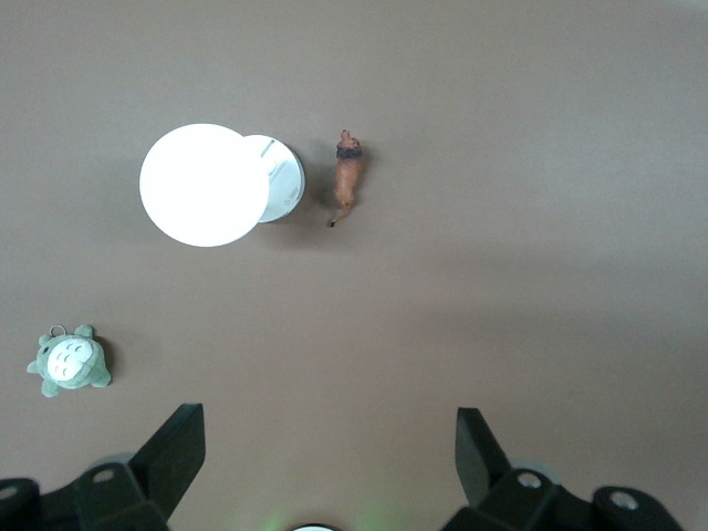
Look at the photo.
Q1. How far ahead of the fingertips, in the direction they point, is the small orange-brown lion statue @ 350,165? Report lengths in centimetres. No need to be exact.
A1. Around 40 cm

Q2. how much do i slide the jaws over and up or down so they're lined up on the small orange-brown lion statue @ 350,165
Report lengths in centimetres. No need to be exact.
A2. Right 0 cm, up 16 cm

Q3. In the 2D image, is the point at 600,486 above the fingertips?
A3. No

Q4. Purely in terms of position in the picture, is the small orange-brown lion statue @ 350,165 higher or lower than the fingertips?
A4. Higher

